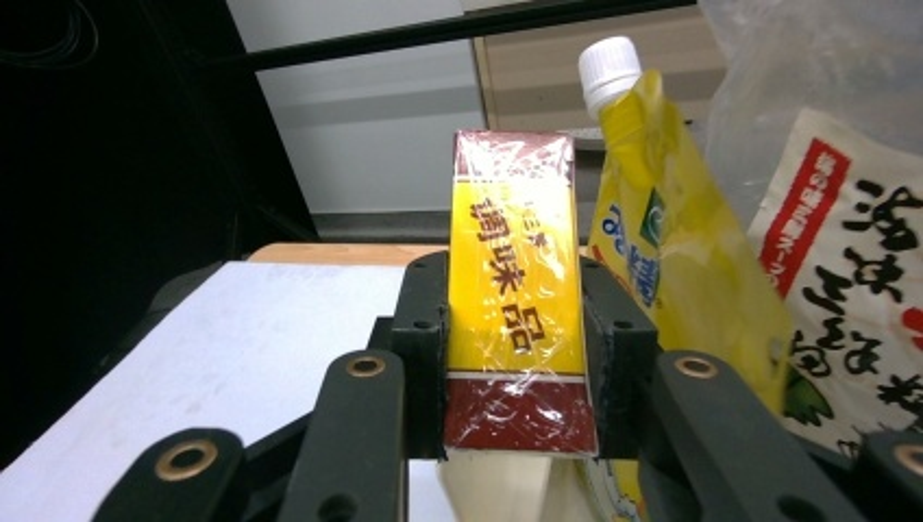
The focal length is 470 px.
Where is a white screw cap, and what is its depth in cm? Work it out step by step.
Location: (610, 66)
Opposite edges: (582, 85), (637, 66)
Size in pixels = √((637 − 582)² + (85 − 66)²) = 58 px
Real size ≈ 2.3 cm
Depth = focal length × real size ÷ size in pixels = 470 × 2.3 ÷ 58 = 18.6 cm
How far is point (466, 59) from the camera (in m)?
1.30
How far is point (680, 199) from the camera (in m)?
0.13
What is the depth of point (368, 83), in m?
1.40
